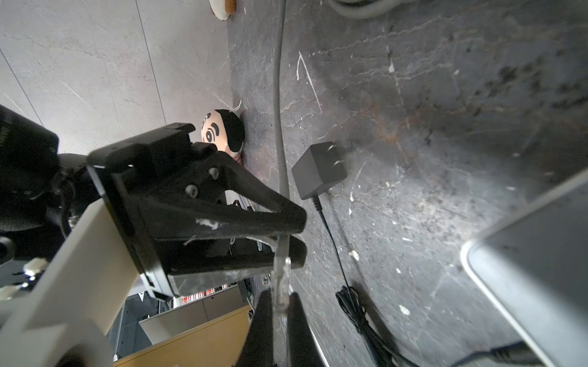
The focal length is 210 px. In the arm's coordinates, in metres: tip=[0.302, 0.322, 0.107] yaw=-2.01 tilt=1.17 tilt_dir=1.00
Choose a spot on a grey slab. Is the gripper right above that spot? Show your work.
Grey slab: at (460, 129)
Spot straight below the gripper: (416, 247)
Gap right in the picture: about 0.008 m
Gap up in the picture: about 0.069 m
Picture right, in the arm's axes = (cos(yaw), sin(yaw)) = (cos(-2.01), sin(-2.01)) = (-0.425, -0.905)
Picture up, in the arm's axes = (-sin(yaw), cos(yaw)) = (0.905, -0.425)
Move = gap right * picture right + gap up * picture up = 0.008 * (-0.425, -0.905) + 0.069 * (0.905, -0.425) = (0.059, -0.037) m
New position = tip + move = (0.302, 0.322) + (0.059, -0.037) = (0.361, 0.285) m
Length of the move = sqrt(0.059^2 + (-0.037)^2) = 0.070 m
Lined up (within 0.02 m)? 0.070 >= 0.02, so no
